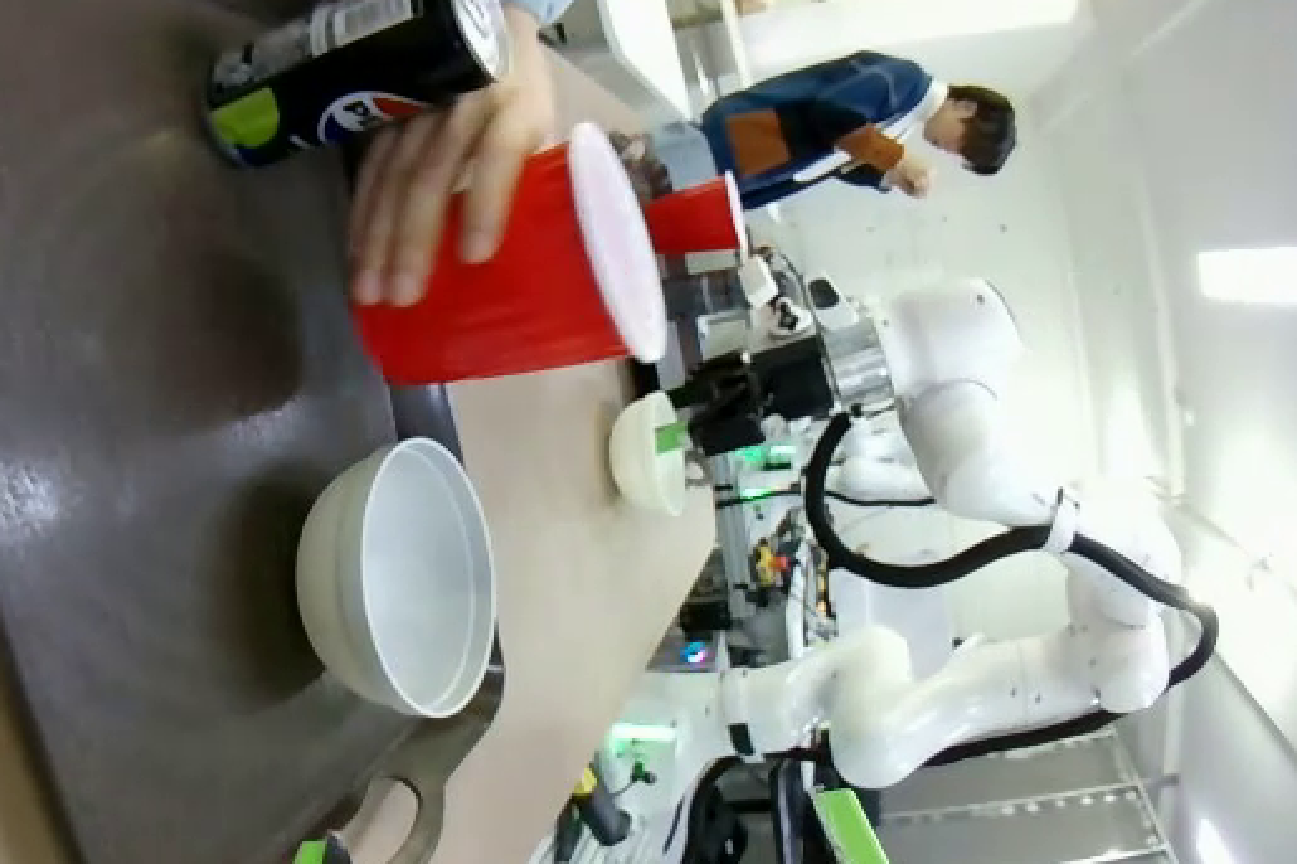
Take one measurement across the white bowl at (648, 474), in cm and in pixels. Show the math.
Physical size ≈ 9.9 cm
Edges: (641, 400), (652, 513)
Size in the image = √((652 - 641)² + (513 - 400)²) = 114 px
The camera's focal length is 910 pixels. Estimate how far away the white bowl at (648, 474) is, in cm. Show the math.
Distance from the camera = focal length × physical size / size in the image = 910 × 9.9 / 114 = 79.0 cm
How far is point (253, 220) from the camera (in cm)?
35.3
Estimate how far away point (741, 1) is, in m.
3.95
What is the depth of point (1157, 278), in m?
3.21
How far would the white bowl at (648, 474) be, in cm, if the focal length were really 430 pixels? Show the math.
Distance from the camera = focal length × physical size / size in the image = 430 × 9.9 / 114 = 37.3 cm
